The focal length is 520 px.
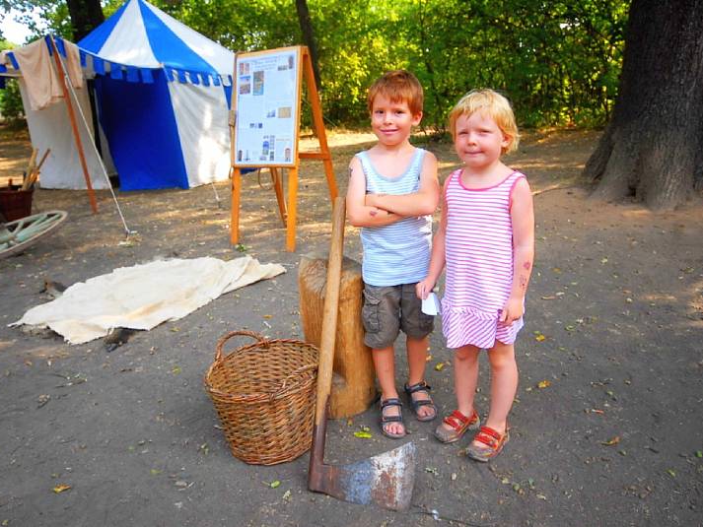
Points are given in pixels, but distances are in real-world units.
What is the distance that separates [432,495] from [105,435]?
1.63 metres

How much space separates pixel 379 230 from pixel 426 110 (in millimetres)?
8884

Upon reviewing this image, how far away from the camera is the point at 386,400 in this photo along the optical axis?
8.24 feet

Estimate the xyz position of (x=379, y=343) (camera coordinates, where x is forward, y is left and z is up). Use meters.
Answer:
(2.38, -0.13, -0.36)

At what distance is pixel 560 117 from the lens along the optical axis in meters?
10.9

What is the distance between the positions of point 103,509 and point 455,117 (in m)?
2.09

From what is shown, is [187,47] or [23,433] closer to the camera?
[23,433]

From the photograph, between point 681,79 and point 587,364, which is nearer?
point 587,364

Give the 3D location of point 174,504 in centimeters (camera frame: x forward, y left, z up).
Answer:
(208, 72, -97)

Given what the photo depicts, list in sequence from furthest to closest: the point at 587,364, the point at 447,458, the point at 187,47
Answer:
the point at 187,47 → the point at 587,364 → the point at 447,458

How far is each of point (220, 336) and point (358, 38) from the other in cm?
1288

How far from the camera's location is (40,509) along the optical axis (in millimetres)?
2097

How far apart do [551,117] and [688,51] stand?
623cm

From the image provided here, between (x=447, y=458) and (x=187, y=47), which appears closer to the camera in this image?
(x=447, y=458)

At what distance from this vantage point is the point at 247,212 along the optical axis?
6.90 m

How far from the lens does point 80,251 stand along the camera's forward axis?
5730 millimetres

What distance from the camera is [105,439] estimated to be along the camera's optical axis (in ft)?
8.31

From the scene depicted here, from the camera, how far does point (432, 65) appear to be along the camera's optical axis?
1035cm

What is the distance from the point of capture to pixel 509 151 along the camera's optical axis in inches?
79.7

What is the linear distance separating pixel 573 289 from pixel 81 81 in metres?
6.15

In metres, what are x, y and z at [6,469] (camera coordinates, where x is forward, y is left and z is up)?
(2.35, 1.58, -0.94)

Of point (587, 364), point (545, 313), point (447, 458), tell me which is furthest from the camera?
point (545, 313)

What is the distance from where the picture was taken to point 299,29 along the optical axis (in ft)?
48.7
